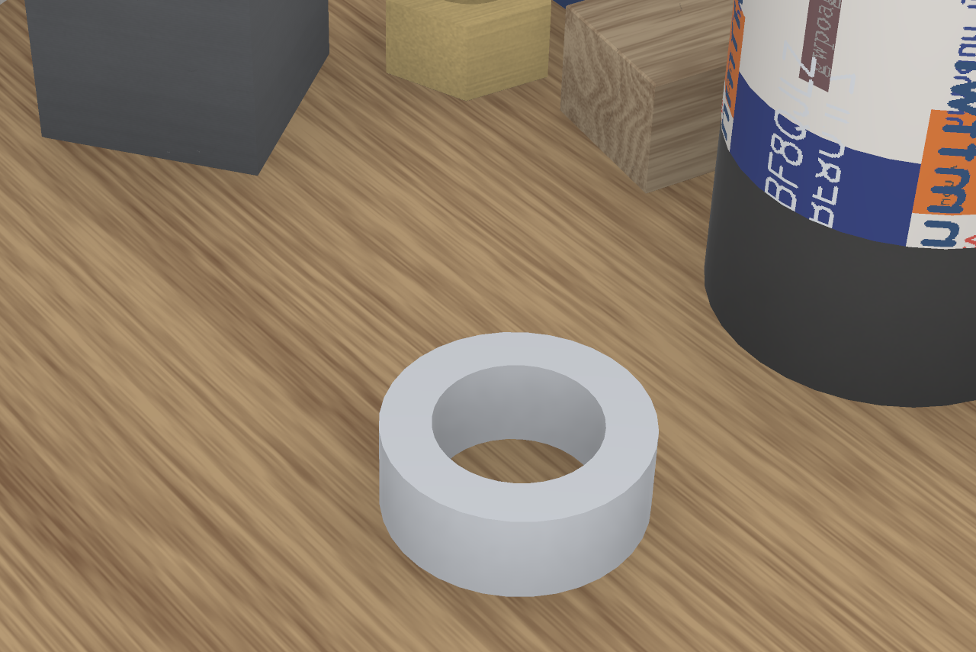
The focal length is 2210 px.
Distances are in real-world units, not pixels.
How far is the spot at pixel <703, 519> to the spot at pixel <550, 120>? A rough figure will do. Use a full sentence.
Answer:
As the crow flies, the spot at pixel <703, 519> to the spot at pixel <550, 120> is 13 cm.
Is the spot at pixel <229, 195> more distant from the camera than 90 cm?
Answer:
No.
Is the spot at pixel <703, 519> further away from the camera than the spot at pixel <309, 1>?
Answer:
No.
